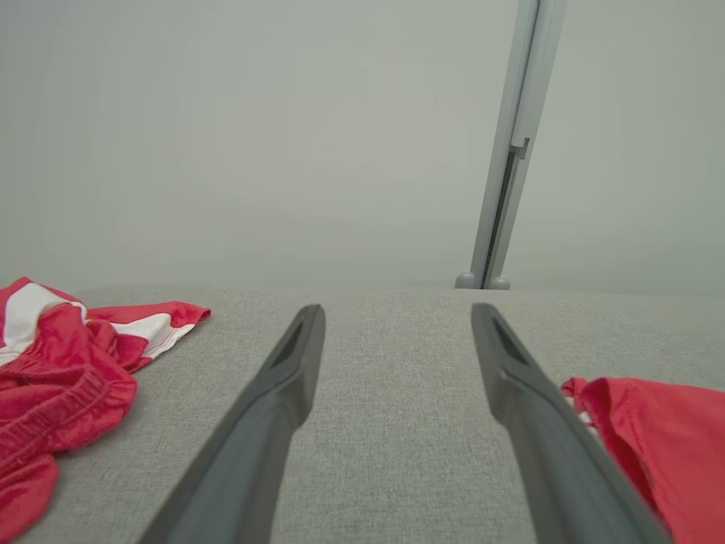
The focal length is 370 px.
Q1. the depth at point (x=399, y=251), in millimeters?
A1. roughly 725 millimeters

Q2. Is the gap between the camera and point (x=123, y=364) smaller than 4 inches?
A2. no

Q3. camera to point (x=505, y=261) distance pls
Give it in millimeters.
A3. roughly 715 millimeters

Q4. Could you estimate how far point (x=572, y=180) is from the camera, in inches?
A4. roughly 24.9 inches

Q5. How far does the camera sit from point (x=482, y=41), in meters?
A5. roughly 0.563 meters

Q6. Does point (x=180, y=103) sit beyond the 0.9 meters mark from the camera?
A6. no

